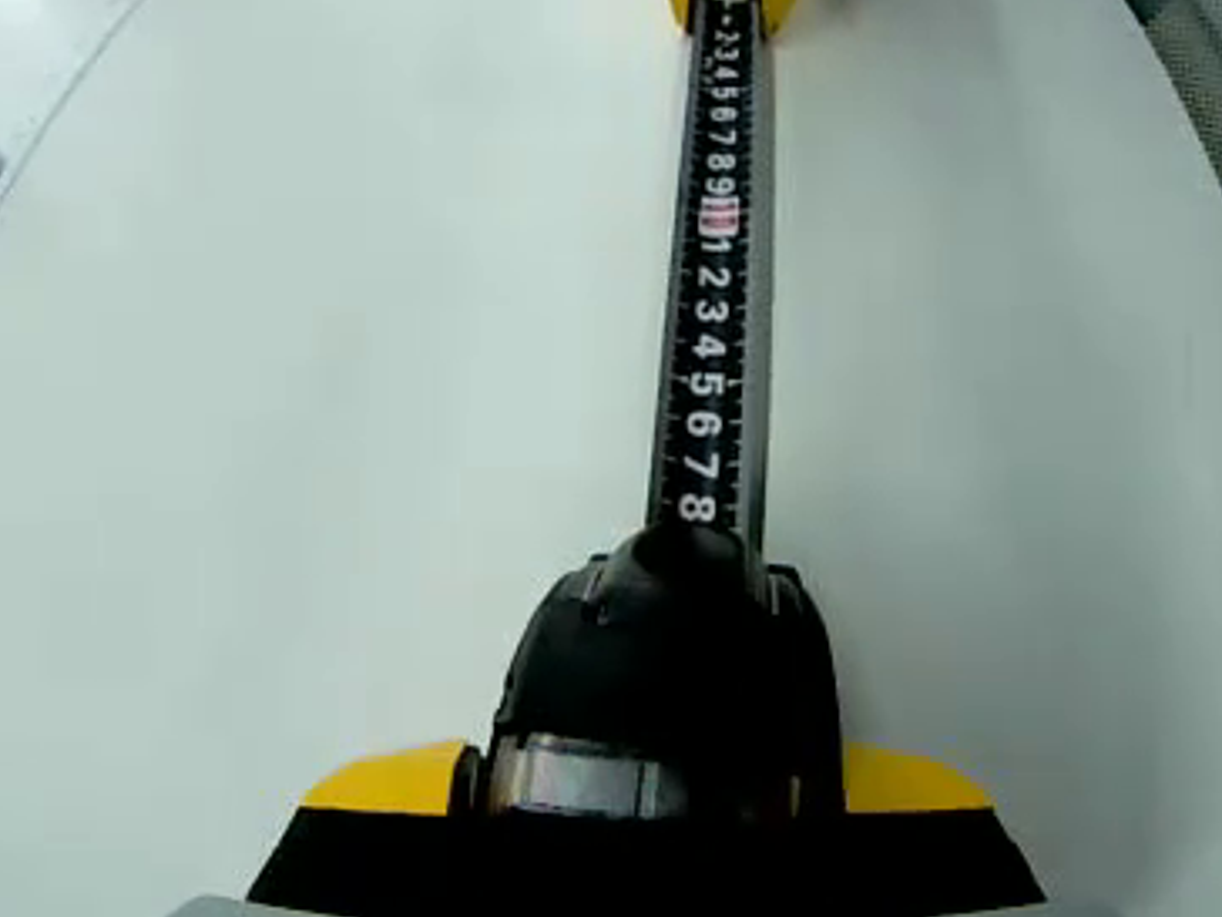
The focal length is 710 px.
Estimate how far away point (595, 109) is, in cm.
22.9
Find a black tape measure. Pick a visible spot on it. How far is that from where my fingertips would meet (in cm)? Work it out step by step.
Where the fingertips would meet: at (690, 758), depth ≈ 11.6 cm
Black tape measure: at (713, 411), depth ≈ 17.9 cm
Forward = object depth - fingertip depth = 17.9 - 11.6 = 6.3 cm
Right of the fingertips ≈ 0.7 cm
Down from the fingertips ≈ -6.2 cm
Distance = √(forward² + right² + down²) = √(6.3² + 0.7² + (-6.2)²) = 8.9 cm
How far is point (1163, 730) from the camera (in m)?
0.148
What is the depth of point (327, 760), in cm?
15.5
